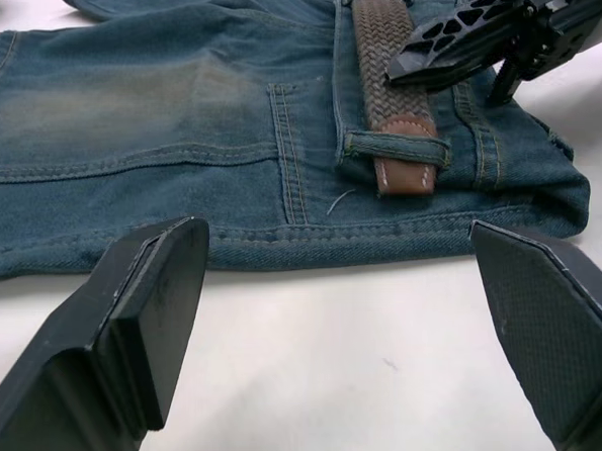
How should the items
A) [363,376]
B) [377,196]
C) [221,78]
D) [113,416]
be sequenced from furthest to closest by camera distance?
[221,78]
[377,196]
[363,376]
[113,416]

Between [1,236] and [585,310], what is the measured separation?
0.230 m

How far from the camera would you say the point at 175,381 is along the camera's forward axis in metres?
0.074

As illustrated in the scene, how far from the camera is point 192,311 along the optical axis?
0.086m

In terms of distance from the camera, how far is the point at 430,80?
21.7 centimetres

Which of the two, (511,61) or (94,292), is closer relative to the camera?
(94,292)

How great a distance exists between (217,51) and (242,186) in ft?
0.458

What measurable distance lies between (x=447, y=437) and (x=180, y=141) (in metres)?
0.191

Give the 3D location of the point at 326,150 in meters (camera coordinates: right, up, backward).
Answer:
(0.014, 0.043, -0.226)

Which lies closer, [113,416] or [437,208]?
[113,416]

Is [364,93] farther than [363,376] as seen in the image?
Yes

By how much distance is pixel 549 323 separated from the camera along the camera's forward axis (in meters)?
0.069

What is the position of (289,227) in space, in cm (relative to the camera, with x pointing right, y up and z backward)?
(-0.5, -0.1, -18.7)

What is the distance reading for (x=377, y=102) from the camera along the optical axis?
214mm

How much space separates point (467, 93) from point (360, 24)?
3.35 inches

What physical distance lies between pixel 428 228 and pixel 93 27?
0.939 feet

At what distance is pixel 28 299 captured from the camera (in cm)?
17.3

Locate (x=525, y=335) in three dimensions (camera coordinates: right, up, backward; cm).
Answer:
(4.4, -2.2, -7.6)

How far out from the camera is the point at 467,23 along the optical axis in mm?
209

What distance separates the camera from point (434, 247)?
6.96 inches

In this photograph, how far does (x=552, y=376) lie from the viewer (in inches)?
2.70

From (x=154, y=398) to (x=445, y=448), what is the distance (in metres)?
0.101

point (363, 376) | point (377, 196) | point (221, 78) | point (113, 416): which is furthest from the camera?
point (221, 78)
